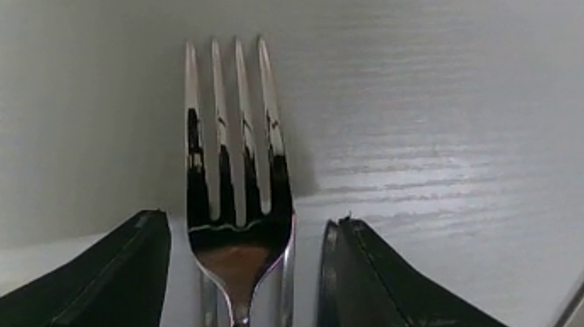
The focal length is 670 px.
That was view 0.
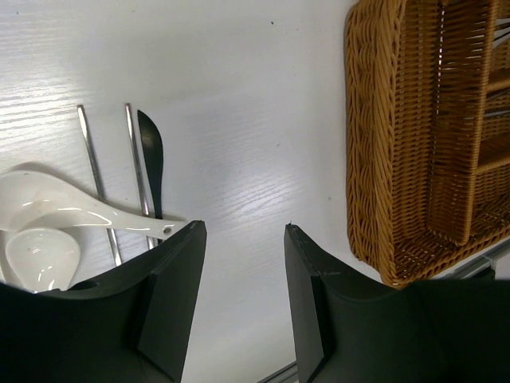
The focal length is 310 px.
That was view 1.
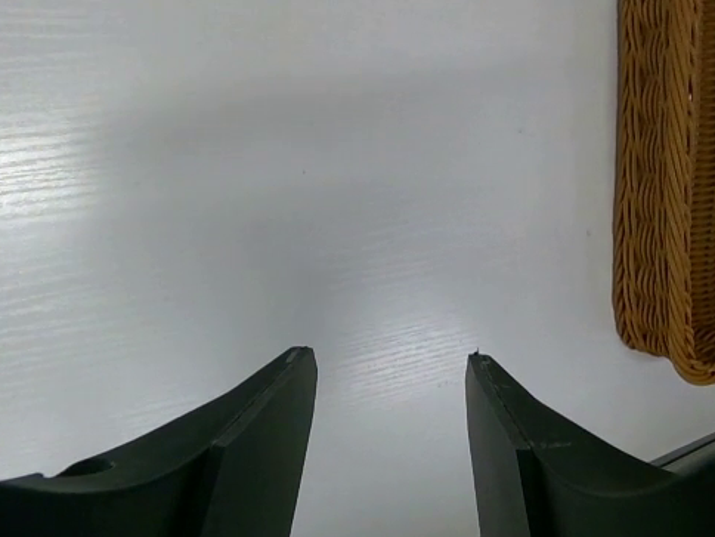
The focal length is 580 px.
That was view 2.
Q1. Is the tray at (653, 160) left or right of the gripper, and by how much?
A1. 0.152m right, roughly.

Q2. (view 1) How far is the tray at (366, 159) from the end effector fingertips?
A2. About 0.184m from the tray at (366, 159).

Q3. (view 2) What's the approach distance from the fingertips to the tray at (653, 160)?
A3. Roughly 0.206m ahead of the tips.

